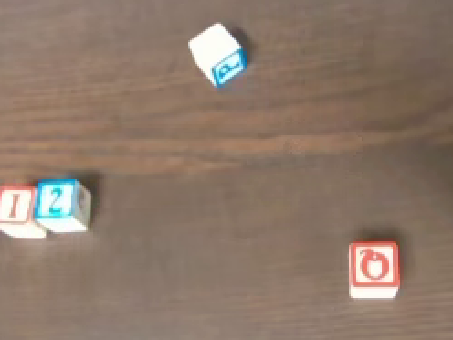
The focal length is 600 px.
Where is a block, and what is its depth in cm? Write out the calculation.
Pixel: (216, 50)
Edge pixels: (203, 33), (233, 75)
Size in pixels = √((233 − 203)² + (75 − 33)²) = 52 px
Real size ≈ 3.9 cm
Depth = focal length × real size / size in pixels = 600 × 3.9 / 52 = 45.0 cm
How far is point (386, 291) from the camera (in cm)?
38.3
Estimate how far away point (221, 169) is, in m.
0.449
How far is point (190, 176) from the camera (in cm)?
45.1
